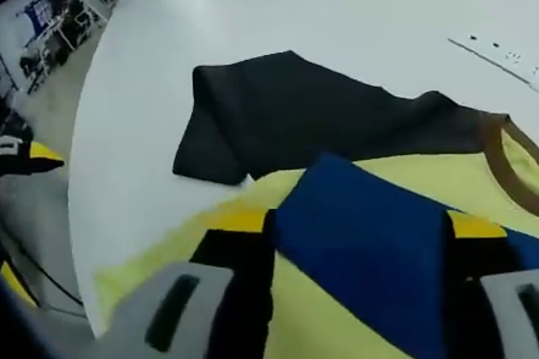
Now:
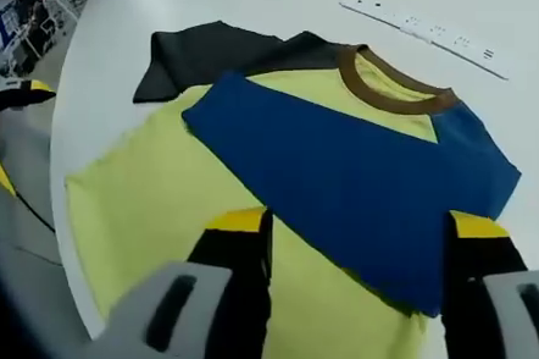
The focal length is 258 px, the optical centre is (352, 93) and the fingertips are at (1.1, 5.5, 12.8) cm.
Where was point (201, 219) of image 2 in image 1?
out of view
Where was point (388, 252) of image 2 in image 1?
out of view
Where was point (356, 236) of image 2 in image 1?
out of view
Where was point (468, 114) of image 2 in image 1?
out of view
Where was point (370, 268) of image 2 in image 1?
out of view
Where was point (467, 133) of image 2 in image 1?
out of view
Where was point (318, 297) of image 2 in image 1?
out of view
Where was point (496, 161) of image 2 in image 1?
out of view
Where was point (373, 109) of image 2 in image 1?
[529, 215]
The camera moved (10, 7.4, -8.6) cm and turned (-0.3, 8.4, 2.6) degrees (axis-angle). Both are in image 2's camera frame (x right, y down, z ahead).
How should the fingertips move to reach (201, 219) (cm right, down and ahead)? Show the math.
In image 1: out of view, so can't triangulate
Depth by eye ≈ 16.7 cm
Right of the camera ≈ -12.4 cm
Down from the camera ≈ 10.3 cm
Offset = (right, down, depth) - fingertips = (-12.4, 10.3, 16.7) - (1.1, 5.5, 12.8) = (-13.5, 4.8, 3.9) cm
If I closed now, would that point be between the fingertips? no
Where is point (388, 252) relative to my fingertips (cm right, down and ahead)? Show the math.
In image 1: out of view, so can't triangulate
Depth by eye ≈ 15.5 cm
Right of the camera ≈ 2.5 cm
Down from the camera ≈ 11.1 cm
Offset = (right, down, depth) - fingertips = (2.5, 11.1, 15.5) - (1.1, 5.5, 12.8) = (1.4, 5.6, 2.7) cm
If I closed now, would that point be between the fingertips? no
